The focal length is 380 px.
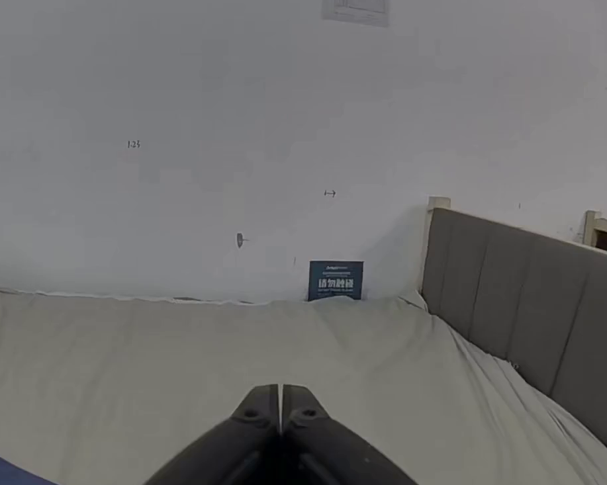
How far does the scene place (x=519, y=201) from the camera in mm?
1056

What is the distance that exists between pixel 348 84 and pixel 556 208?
0.821 metres

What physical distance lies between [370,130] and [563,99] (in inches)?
28.29

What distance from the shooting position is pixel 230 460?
72 mm

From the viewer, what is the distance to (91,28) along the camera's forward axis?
0.740 meters

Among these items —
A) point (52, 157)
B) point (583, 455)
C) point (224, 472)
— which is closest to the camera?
point (224, 472)

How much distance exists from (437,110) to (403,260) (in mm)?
425

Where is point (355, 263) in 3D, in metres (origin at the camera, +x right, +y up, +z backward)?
(0.140, -0.056, -1.015)

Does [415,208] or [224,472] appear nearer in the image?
[224,472]

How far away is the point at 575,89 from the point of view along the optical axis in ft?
3.263

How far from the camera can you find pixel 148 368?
2.169ft

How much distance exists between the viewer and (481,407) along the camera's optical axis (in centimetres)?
56.8

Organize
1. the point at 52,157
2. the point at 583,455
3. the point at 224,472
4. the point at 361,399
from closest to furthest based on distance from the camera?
the point at 224,472
the point at 583,455
the point at 361,399
the point at 52,157

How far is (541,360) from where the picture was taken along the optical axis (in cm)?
63.6

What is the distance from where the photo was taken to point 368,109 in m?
0.911

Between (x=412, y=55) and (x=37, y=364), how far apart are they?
113.6 cm

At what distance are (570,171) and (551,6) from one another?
0.562 metres

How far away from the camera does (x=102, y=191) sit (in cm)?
86.1

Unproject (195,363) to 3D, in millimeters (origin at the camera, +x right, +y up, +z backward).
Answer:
(-211, -241, -699)

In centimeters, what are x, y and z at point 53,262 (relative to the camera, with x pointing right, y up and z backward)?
(-68.2, -6.1, -88.0)

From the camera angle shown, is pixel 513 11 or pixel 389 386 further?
pixel 513 11

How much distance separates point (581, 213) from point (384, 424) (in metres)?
1.111
